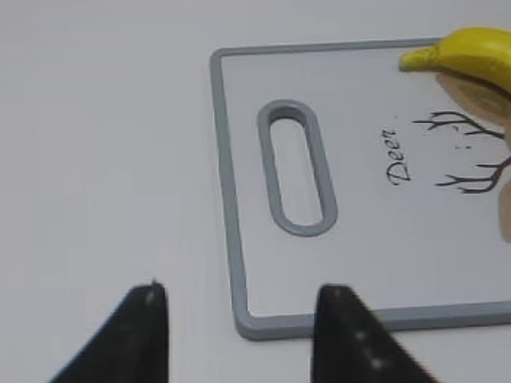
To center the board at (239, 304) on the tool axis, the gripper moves 0.1 in to the right and 5.5 in down.
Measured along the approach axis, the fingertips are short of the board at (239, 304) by 9.0 in.
